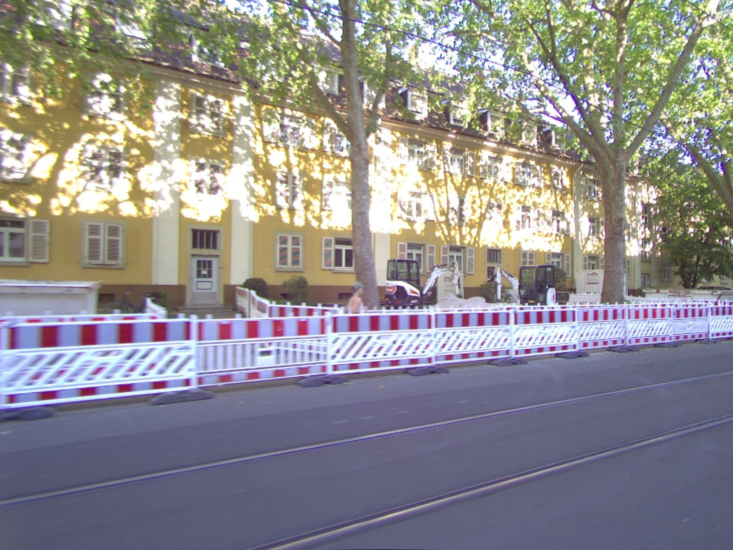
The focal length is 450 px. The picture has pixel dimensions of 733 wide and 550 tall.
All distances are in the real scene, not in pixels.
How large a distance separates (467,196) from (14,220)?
23065 mm

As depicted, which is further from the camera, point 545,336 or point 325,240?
point 325,240

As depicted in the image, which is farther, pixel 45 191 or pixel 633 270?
pixel 633 270

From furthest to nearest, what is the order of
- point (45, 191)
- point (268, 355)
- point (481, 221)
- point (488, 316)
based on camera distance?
1. point (481, 221)
2. point (45, 191)
3. point (488, 316)
4. point (268, 355)

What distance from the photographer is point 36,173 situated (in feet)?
58.7

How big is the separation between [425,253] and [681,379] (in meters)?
19.3

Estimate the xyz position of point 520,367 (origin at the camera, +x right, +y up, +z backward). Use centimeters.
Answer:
(296, -171, -851)

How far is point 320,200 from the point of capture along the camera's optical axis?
76.3 feet

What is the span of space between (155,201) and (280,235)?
556cm

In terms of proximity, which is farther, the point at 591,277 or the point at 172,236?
the point at 591,277

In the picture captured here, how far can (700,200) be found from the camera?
113ft

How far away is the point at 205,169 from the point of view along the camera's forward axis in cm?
2055

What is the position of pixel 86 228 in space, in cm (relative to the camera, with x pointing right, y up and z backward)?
(-1111, 175, -1850)

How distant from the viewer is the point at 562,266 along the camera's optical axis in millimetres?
31868

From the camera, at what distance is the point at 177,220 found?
2000 centimetres

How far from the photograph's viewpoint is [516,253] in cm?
2973

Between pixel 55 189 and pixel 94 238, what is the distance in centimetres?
222

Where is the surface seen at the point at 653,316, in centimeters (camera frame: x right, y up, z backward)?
(780, -109, -1190)

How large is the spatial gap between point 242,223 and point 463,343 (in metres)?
13.9

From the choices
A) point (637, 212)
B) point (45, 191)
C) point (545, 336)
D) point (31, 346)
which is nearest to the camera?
point (31, 346)

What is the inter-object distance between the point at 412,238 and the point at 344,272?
186 inches

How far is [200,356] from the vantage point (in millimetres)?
6522

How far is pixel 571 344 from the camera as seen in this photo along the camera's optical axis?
10190mm
